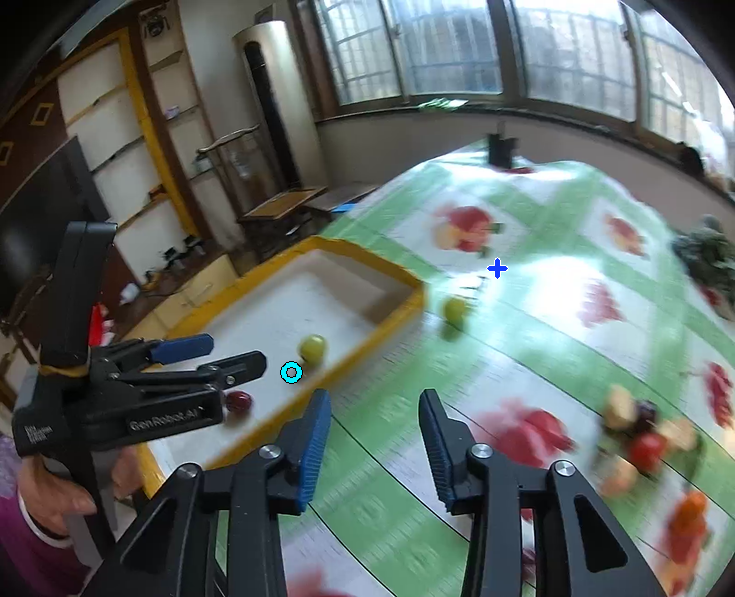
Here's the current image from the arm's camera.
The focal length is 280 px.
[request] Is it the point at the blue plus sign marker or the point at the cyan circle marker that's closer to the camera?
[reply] The point at the cyan circle marker
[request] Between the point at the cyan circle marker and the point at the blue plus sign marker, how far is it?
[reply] 25.1 cm
